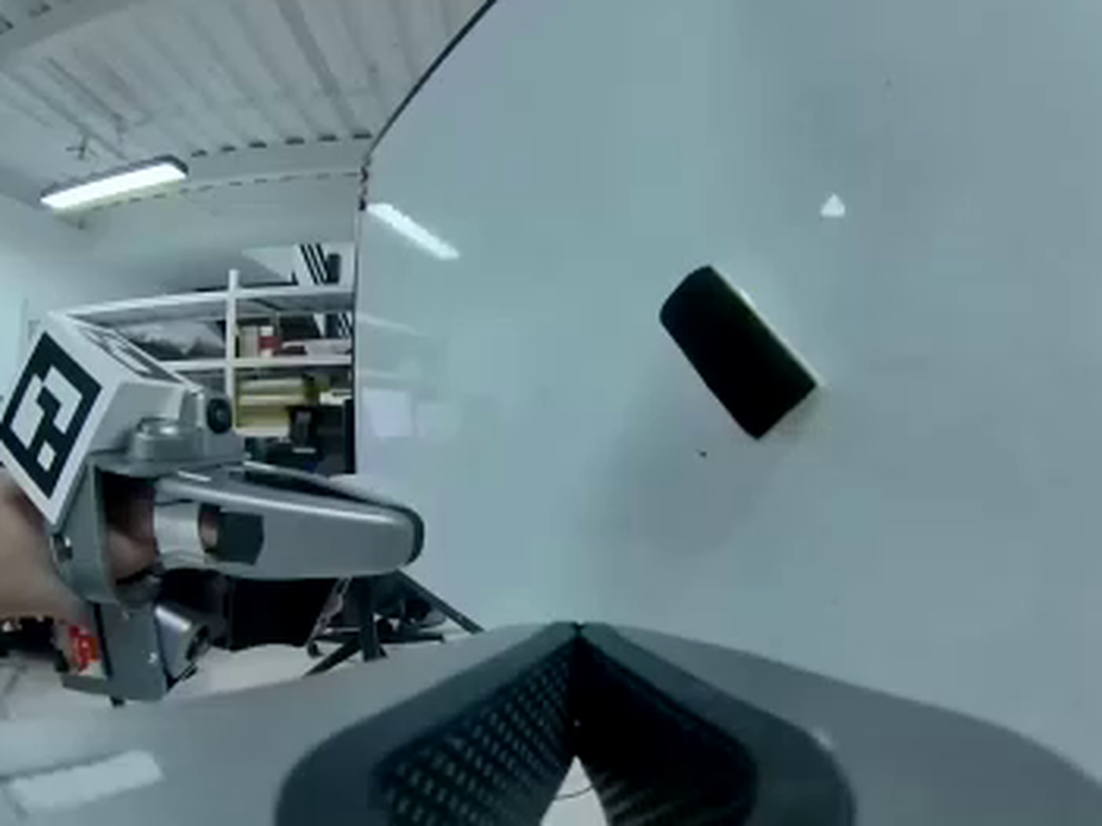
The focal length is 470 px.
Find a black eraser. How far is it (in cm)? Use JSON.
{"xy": [723, 337], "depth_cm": 32.9}
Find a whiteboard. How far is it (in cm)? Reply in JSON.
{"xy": [842, 54], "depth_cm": 26.1}
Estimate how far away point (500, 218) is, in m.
0.539
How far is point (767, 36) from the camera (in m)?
0.299
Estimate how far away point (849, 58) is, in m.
0.259
